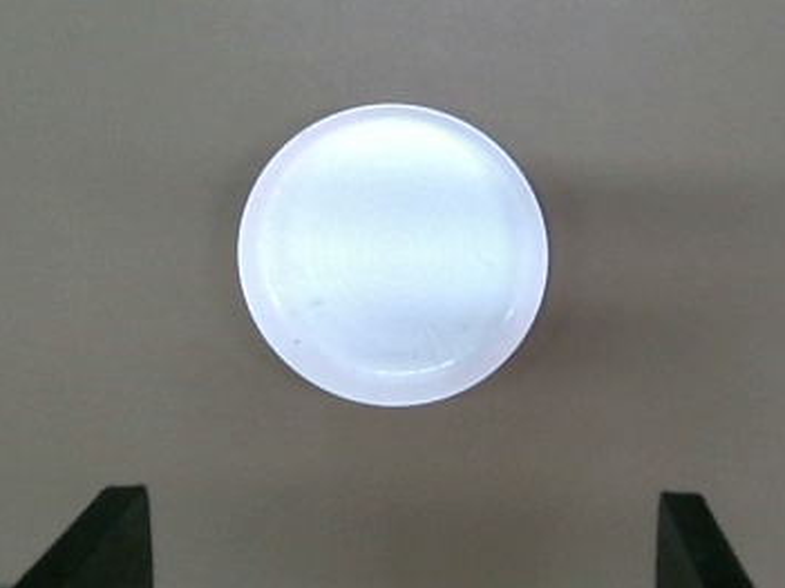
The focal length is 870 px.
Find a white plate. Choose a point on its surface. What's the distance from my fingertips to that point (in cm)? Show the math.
Where the fingertips would meet: pixel (411, 513), depth ~ 16.4 cm
White plate: pixel (390, 229), depth ~ 52.8 cm
Forward = object depth - fingertip depth = 52.8 - 16.4 = 36.4 cm
Right of the fingertips ~ -3.7 cm
Down from the fingertips ~ -4.1 cm
Straight-line distance = sqrt(forward**2 + right**2 + down**2) = sqrt(36.4**2 + (-3.7)**2 + (-4.1)**2) = 36.8 cm
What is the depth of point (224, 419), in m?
0.552
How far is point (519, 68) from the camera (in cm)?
51.8
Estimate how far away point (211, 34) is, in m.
0.516
